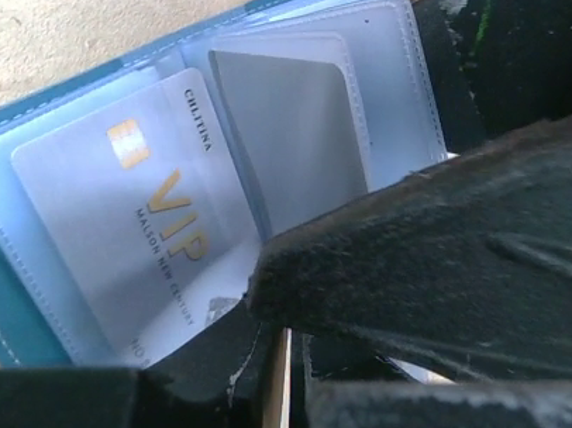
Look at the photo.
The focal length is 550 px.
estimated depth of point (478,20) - 13 cm
